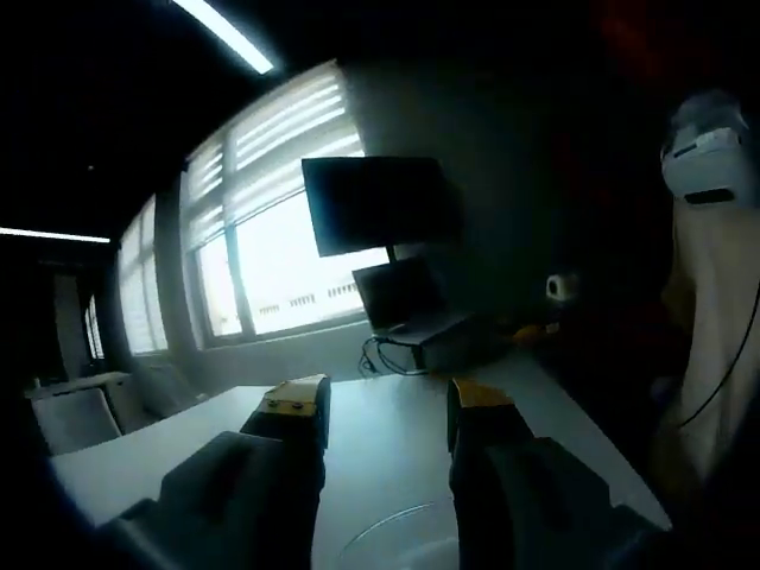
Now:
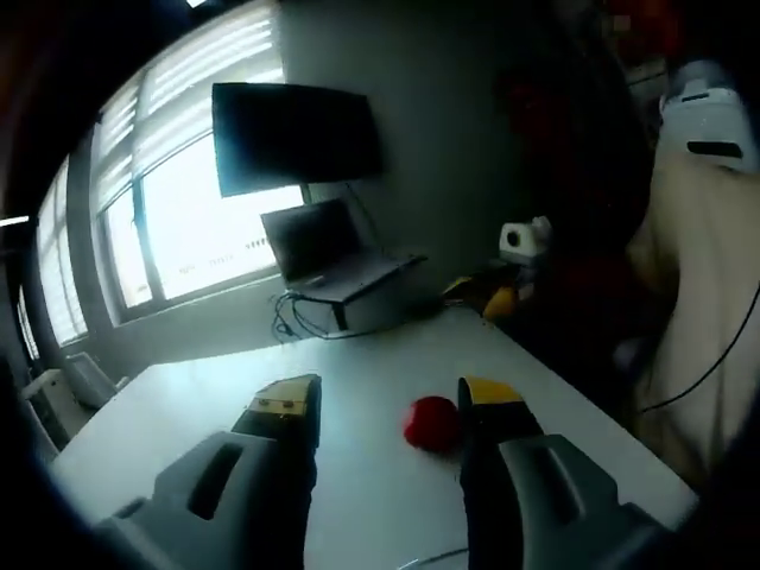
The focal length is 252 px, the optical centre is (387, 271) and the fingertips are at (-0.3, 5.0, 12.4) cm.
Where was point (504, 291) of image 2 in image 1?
[531, 327]
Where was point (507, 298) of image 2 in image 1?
[533, 332]
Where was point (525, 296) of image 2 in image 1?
[551, 331]
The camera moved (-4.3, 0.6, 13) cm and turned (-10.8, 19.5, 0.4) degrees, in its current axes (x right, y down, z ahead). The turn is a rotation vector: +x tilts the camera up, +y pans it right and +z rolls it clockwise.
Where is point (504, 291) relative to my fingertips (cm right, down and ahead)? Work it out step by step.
Same point in image 1: (531, 327)
Lens distortion: too large to triangulate
Depth ≈ 30.6 cm
Right of the camera ≈ 15.3 cm
Down from the camera ≈ 2.7 cm
Offset = (right, down, depth) − fingertips = (15.3, 2.7, 30.6) − (-0.3, 5.0, 12.4) = (15.6, -2.3, 18.2) cm
Would the fingertips close on that exact spot? no
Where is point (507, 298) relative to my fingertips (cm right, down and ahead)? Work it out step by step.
Same point in image 1: (533, 332)
Lens distortion: too large to triangulate
Depth ≈ 29.4 cm
Right of the camera ≈ 15.3 cm
Down from the camera ≈ 3.5 cm
Offset = (right, down, depth) − fingertips = (15.3, 3.5, 29.4) − (-0.3, 5.0, 12.4) = (15.6, -1.5, 17.0) cm
Would the fingertips close on that exact spot? no
